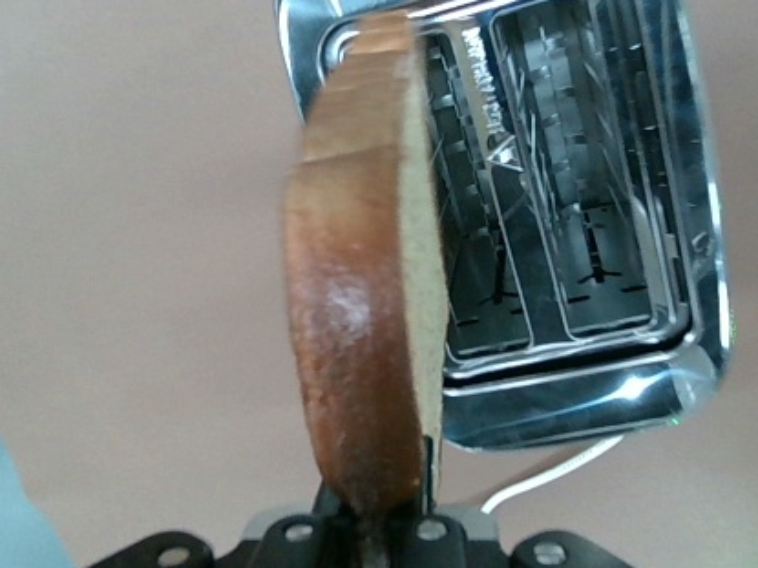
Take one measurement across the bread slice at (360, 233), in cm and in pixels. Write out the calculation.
Physical span ≈ 9.8 cm
Edges: (345, 59), (386, 516)
Apparent span = √((386 - 345)² + (516 - 59)²) = 459 px
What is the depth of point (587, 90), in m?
0.271
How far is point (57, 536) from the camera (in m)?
0.635
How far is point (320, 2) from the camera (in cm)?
26.1
